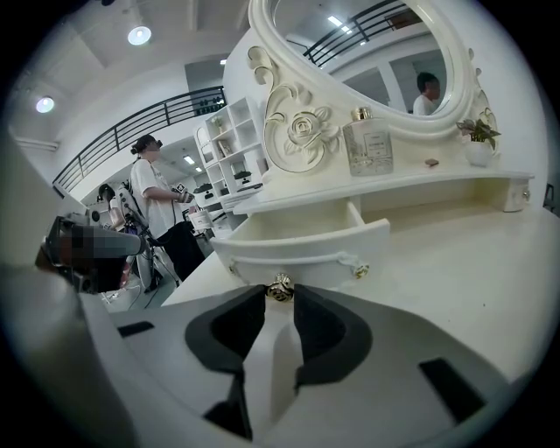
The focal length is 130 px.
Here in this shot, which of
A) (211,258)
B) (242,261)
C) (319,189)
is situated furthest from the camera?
(211,258)

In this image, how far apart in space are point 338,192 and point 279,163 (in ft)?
0.529

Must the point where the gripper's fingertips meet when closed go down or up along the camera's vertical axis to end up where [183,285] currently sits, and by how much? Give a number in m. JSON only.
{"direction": "down", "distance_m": 0.062}

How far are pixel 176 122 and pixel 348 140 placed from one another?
3983mm

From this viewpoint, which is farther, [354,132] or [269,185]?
[269,185]

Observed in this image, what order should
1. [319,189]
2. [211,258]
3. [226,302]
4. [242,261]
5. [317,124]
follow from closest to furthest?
1. [226,302]
2. [242,261]
3. [319,189]
4. [317,124]
5. [211,258]

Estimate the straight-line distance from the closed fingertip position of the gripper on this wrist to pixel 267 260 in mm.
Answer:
21

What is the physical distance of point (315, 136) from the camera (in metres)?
0.203

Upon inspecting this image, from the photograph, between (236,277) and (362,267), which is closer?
(362,267)

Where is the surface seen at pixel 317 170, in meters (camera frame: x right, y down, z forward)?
(0.072, -0.100, 0.239)

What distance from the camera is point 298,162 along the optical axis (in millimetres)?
248

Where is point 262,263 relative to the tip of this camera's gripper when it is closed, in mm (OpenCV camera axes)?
(-10, -14, 12)

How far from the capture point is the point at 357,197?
0.138 metres

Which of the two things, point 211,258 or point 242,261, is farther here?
point 211,258

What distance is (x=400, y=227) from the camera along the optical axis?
16.8 centimetres

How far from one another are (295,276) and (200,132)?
2214mm

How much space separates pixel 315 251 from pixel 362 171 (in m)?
0.138

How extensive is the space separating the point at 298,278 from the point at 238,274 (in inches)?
2.52

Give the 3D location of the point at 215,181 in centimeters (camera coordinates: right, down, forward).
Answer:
(-99.2, -62.6, 187.3)

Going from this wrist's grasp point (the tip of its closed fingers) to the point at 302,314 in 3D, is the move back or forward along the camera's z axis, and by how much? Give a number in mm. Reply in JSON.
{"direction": "back", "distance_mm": 21}

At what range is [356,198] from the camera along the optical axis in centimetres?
13.9

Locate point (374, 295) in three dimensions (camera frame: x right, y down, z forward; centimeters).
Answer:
(9.0, 7.0, 10.0)

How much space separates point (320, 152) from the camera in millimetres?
225

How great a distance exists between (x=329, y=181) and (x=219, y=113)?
1.990m

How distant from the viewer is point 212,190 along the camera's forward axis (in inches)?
87.00

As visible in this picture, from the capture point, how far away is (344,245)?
3.96 inches

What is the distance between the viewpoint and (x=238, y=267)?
0.420ft
